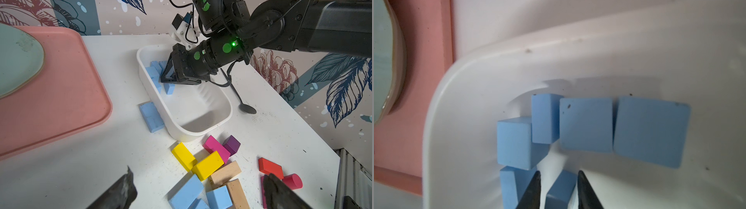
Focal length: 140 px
Q: So is the black spoon @ 247,108 left of the fingers, or right of them?
A: right
Q: Moving forward 20 centimetres along where it's aimed, does the hand stay short of the black spoon @ 247,108?
A: yes
